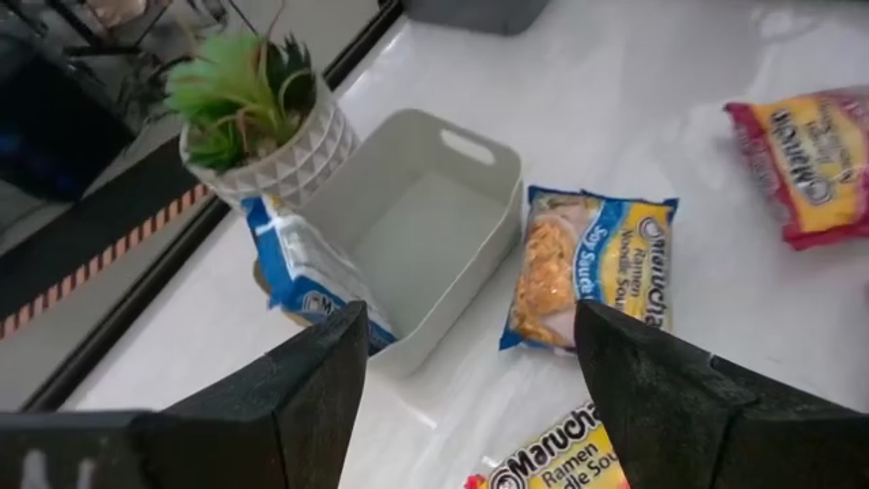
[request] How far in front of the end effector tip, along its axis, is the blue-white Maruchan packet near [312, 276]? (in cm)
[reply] 14.4
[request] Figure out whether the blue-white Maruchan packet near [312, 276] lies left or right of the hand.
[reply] left
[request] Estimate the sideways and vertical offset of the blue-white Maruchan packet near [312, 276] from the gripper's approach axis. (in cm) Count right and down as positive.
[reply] [-8.5, 5.0]
